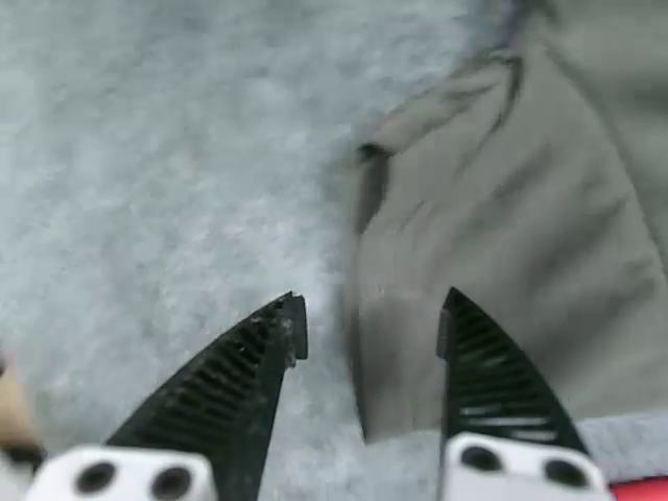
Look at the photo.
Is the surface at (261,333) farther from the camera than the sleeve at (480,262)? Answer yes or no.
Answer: No
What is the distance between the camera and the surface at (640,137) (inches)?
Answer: Approx. 5.5in
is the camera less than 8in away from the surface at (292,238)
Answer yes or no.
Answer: Yes
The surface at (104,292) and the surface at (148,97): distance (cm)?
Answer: Approx. 6.6cm
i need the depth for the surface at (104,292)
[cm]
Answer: Approx. 15.7cm
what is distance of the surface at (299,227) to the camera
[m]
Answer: Approx. 0.150m
